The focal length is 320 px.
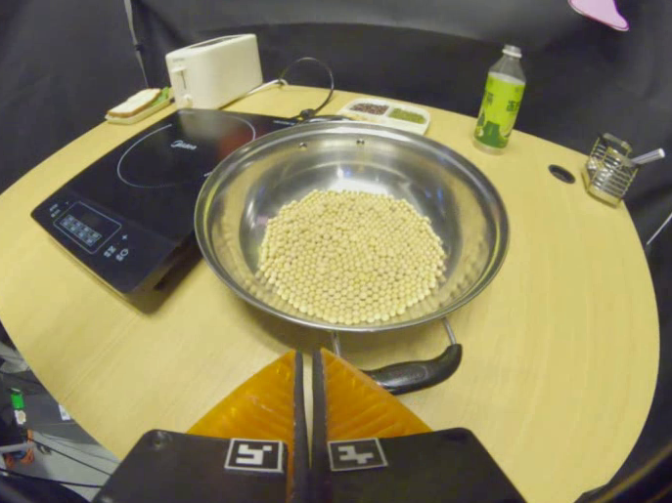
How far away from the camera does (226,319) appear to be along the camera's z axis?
10.21 inches

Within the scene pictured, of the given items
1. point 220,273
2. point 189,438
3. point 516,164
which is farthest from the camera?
point 516,164

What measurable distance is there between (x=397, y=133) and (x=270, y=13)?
0.602 metres

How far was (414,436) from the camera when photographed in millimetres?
74

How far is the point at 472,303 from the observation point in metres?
0.279

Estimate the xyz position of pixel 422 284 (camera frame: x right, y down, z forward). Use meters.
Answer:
(0.080, 0.035, 0.282)

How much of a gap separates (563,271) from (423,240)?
0.625ft

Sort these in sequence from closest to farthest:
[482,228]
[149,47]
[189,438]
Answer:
[189,438] < [482,228] < [149,47]

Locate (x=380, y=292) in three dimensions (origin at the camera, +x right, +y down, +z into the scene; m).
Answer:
(0.041, 0.042, 0.276)

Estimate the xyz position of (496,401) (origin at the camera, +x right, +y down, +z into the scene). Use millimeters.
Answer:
(139, 145, 211)

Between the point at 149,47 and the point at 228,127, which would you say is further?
the point at 149,47

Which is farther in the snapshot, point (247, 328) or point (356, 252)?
point (356, 252)

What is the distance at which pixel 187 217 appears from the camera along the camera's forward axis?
0.274m

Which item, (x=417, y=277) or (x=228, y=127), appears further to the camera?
(x=228, y=127)

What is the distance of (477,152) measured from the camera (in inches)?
18.57

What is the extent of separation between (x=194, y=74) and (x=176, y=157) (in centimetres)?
28.3

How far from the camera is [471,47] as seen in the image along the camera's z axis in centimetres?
50.9

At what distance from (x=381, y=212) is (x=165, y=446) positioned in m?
0.315

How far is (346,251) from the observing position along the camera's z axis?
0.999 ft

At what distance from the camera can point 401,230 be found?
324 millimetres

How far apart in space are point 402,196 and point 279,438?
316 mm

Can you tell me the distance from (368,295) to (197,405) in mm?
181

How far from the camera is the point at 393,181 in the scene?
353 mm
